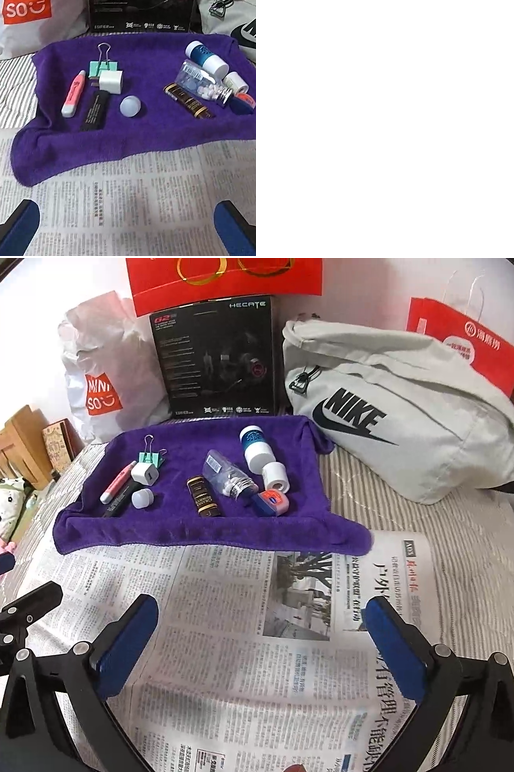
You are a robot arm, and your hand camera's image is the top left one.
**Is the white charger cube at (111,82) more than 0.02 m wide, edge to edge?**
Yep.

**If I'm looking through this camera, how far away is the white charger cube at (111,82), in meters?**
0.279 m.

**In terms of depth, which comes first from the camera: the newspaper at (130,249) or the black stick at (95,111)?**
The newspaper.

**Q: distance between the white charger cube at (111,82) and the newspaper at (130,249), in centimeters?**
20.3 cm.

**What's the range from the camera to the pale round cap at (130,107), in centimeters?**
25.9 cm.

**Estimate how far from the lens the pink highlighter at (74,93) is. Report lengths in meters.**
0.284 m.

